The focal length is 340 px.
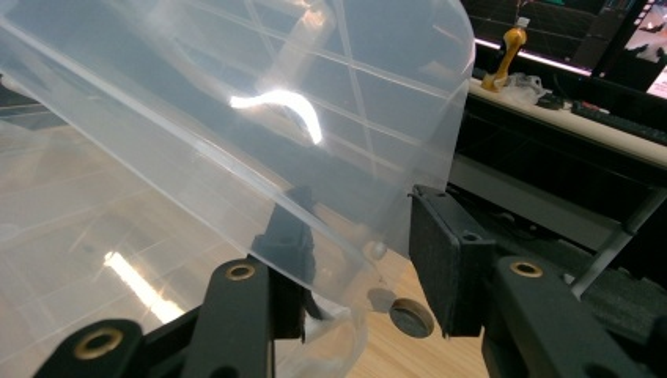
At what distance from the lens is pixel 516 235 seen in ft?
5.979

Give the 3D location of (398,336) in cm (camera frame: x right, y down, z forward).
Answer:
(6.6, 14.5, 33.7)

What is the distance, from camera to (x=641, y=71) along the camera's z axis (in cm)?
115.3

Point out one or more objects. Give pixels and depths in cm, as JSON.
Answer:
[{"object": "yellow bottle", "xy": [508, 48], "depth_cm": 106.7}]

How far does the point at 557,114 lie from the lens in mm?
1064

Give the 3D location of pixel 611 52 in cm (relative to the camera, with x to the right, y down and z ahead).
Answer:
(96.5, -47.4, 117.2)

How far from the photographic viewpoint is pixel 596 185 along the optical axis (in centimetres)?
154.0

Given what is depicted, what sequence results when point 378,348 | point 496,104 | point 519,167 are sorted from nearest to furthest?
point 378,348, point 496,104, point 519,167

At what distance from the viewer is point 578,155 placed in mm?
871

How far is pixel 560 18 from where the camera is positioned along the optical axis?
1.217m

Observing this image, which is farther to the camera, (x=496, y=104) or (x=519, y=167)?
(x=519, y=167)

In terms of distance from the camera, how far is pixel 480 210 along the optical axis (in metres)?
1.970

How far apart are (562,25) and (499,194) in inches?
27.44

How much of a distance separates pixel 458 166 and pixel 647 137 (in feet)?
2.207

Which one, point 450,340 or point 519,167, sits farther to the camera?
point 519,167

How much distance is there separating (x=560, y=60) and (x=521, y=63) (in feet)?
0.425

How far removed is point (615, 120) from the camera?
1.133m

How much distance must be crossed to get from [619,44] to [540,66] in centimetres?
23.0
